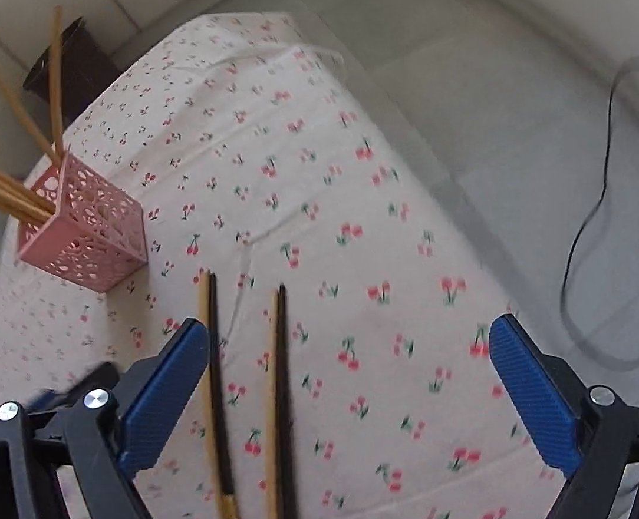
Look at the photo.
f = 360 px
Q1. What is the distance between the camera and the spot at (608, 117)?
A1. 0.429 metres.

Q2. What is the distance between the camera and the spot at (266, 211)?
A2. 0.264 metres.

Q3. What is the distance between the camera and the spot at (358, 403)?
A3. 0.198 metres.

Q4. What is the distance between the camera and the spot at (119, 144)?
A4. 0.361 metres.

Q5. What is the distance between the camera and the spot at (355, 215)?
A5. 0.237 metres.

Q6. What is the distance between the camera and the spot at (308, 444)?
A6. 0.199 metres.

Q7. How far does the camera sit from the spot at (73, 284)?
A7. 0.325 metres.

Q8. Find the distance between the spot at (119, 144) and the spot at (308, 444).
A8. 0.366 metres.

